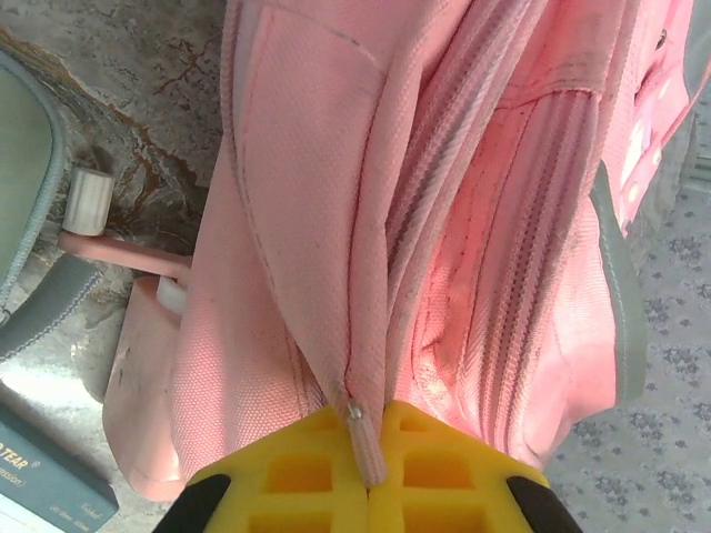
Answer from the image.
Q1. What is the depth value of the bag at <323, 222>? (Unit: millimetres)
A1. 82 mm

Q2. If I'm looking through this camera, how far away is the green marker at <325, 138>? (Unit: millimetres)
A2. I can't find the green marker in this picture.

